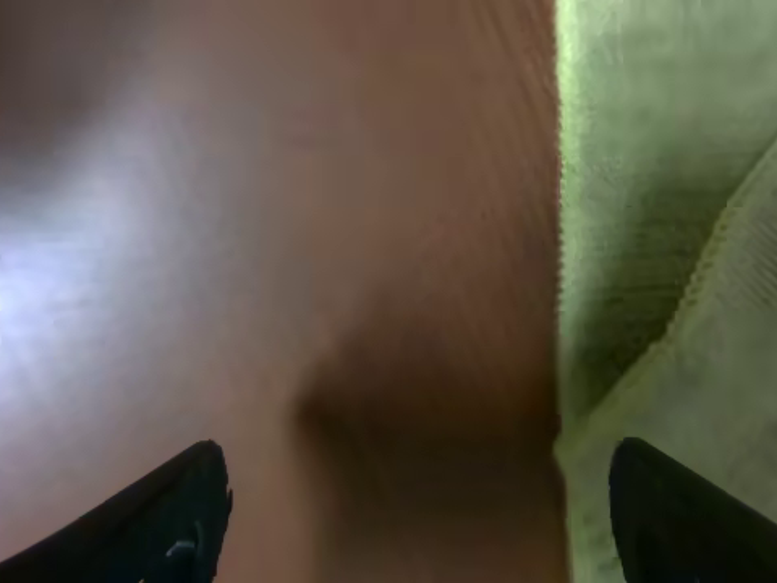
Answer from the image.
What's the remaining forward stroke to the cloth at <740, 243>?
Estimated 49 mm.
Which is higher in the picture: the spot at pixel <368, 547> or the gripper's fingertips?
The gripper's fingertips are higher in the picture.
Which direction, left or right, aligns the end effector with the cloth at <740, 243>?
Going by the photo, right.
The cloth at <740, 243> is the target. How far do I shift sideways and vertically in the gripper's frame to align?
It's 80 mm to the right and 28 mm up.
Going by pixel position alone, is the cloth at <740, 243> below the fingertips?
No.
